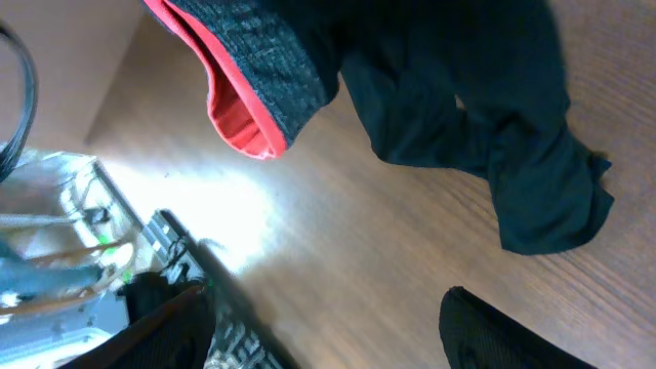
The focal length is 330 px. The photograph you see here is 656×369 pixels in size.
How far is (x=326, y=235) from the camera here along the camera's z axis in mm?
472

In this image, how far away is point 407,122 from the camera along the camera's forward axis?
0.403 meters

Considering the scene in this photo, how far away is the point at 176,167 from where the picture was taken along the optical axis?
0.631 meters

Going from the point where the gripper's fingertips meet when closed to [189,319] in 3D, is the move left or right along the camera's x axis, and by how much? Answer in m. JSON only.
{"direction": "left", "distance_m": 0.034}

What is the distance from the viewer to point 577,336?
1.088 feet

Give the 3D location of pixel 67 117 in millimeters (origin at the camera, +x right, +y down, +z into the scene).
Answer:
(-578, -148, 738)

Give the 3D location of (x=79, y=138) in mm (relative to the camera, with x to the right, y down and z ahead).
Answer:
(-584, -106, 783)

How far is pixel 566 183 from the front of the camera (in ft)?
1.113

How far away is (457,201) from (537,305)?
13.6 cm

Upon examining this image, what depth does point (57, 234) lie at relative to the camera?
2.077 meters

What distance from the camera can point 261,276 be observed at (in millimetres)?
517

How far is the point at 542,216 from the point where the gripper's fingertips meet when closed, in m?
0.336

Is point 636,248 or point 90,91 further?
point 90,91

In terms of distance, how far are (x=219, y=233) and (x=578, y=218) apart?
496 millimetres

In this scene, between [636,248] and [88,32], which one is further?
[88,32]

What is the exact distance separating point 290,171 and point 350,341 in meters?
0.254

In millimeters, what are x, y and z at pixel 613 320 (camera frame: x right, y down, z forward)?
(281, 133, 321)

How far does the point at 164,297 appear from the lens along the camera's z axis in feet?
1.411

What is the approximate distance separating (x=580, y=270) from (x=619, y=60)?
0.219 meters

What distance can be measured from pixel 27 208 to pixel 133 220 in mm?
2087

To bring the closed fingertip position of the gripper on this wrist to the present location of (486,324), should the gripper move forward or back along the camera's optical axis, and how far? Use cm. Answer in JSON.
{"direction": "back", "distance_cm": 2.3}

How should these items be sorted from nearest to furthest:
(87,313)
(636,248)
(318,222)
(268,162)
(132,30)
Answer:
1. (636,248)
2. (87,313)
3. (318,222)
4. (268,162)
5. (132,30)

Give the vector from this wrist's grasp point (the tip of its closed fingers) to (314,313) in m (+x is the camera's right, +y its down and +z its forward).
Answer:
(-0.015, 0.149, 0.375)

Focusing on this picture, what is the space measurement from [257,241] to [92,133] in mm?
556

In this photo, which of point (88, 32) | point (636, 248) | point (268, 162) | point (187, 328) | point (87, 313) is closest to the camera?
point (187, 328)

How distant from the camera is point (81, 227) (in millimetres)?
1986

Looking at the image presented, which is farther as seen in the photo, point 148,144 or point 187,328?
point 148,144
